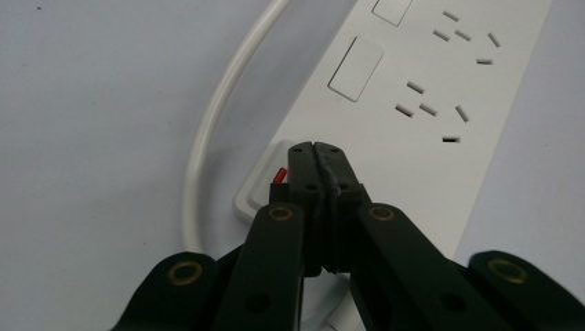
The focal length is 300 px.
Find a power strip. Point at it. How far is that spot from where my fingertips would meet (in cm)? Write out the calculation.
Where the fingertips would meet: at (319, 170), depth ≈ 11.2 cm
Power strip: at (404, 99), depth ≈ 12.7 cm
Ahead = object depth - fingertip depth = 12.7 - 11.2 = 1.5 cm
Right of the fingertips ≈ 3.8 cm
Down from the fingertips ≈ -3.0 cm
Straight-line distance = √(ahead² + right² + down²) = √(1.5² + 3.8² + (-3.0)²) = 5.1 cm
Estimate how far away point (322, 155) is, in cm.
9.3
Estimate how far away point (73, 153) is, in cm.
13.0
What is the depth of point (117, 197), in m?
0.128
